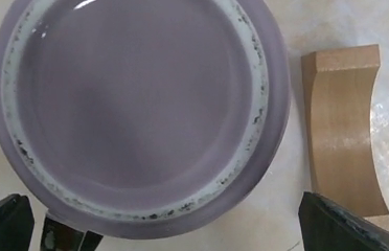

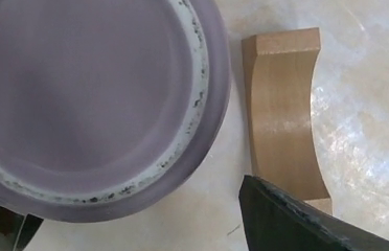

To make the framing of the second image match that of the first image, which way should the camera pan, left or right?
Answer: Left.
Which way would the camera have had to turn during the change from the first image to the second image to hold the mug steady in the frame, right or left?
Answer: Left.
